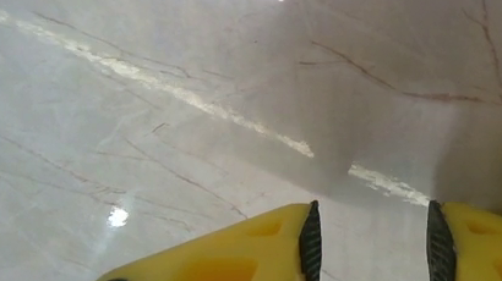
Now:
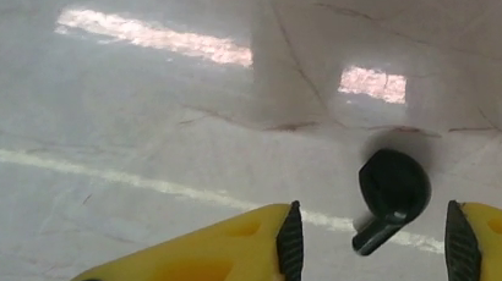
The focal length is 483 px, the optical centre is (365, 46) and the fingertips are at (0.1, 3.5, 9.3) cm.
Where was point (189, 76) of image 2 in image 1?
[331, 6]
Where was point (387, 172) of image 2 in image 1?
out of view
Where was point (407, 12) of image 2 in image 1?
out of view
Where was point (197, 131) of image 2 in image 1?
[319, 77]
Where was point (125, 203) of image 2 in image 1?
[203, 142]
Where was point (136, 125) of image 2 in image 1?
[242, 53]
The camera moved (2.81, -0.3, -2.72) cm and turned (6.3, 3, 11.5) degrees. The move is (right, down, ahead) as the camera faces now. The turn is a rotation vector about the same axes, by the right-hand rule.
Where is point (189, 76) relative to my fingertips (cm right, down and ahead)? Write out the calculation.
Same point in image 1: (331, 6)
Lens distortion: small
Without the rotation = (331, 6) rotated by (-6.3, -3, -11.5) degrees = (304, 69)
Disparity in x = 304 - 189 = 115 px
Pixels from centre = 304 - 365 = -61 px
Depth = (focal length * move right - pixels from centre * move ahead) / disparity = (483 * 2.81 - (-61) * (-2.72)) / 115 = (1357.23 - 165.92) / 115 = 1191.31 / 115 = 10.4 cm
Right of the camera = (x - centre x) * depth / focal length = (189 - 365) * 10.4 / 483 = -3.8 cm
Down from the camera = (y - centre y) * depth / focal length = (76 - 46) * 10.4 / 483 = 0.6 cm
From the fingertips = (right, down, depth) - fingertips = (-3.8, 0.6, 10.4) - (0.1, 3.5, 9.3) = (-3.9, -2.9, 1.1) cm
Between the fingers? no
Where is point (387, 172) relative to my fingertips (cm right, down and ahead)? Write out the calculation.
Same point in image 1: out of view, so can't triangulate
Estimated depth: about 10.5 cm
Right of the camera = (x - centre x) * depth / focal length = (387 - 365) * 10.5 / 483 = 0.5 cm
Down from the camera = (y - centre y) * depth / focal length = (172 - 46) * 10.5 / 483 = 2.7 cm
From the fingertips = (right, down, depth) - fingertips = (0.5, 2.7, 10.5) - (0.1, 3.5, 9.3) = (0.4, -0.8, 1.2) cm
Between the fingers? maybe
